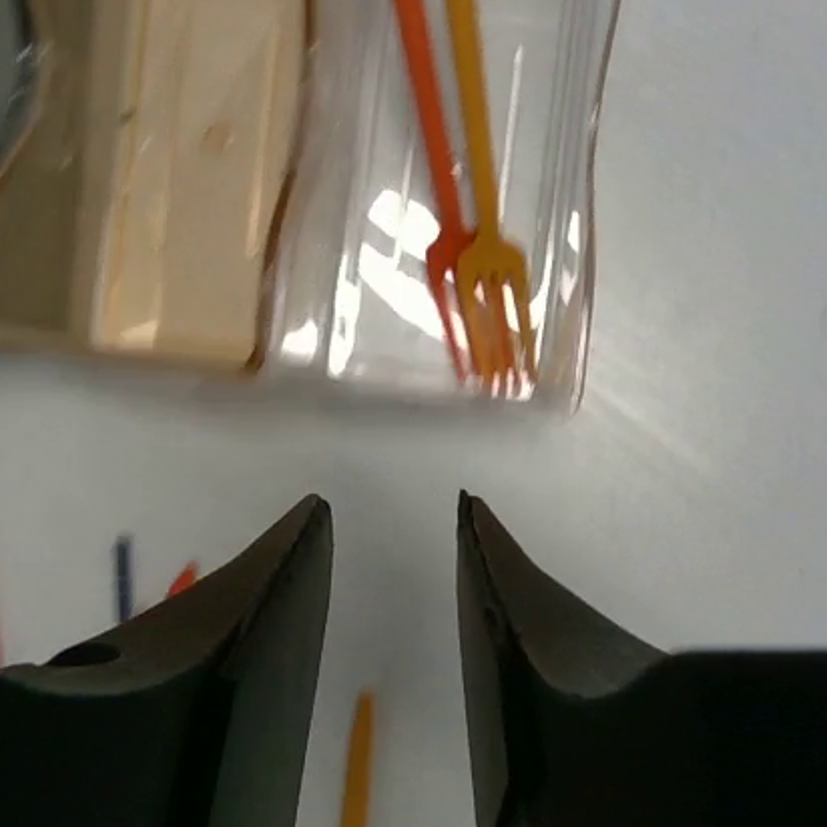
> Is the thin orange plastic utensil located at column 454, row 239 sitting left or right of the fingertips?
right
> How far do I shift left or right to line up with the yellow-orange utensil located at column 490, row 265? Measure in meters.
right by 0.026 m
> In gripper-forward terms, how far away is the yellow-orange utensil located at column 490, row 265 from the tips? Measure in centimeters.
11.8 cm
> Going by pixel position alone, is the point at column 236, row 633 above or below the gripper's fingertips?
below
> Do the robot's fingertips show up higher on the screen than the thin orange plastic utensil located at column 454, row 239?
no
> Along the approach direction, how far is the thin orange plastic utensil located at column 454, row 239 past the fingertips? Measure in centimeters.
12.3 cm
